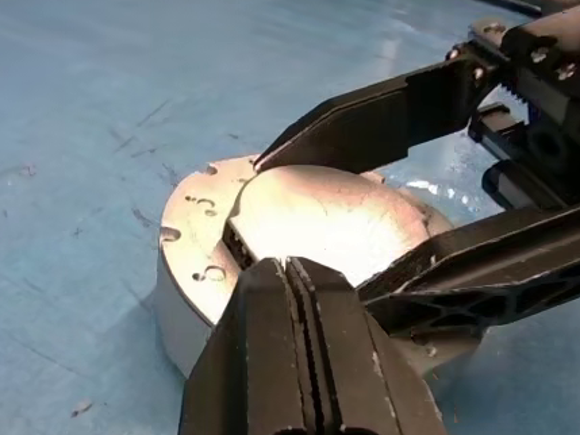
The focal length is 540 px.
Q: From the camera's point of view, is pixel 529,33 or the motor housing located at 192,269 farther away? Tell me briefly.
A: Pixel 529,33 is more distant.
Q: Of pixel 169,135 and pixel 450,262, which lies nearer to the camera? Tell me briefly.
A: Pixel 450,262, I think.
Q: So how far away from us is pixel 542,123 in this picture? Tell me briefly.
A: 6 in, roughly.
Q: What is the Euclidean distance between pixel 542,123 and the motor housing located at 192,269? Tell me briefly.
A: 4 in or so.
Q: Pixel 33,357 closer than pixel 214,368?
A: No.
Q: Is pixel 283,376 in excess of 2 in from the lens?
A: Yes.
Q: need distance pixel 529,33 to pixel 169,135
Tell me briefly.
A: approx 7 in
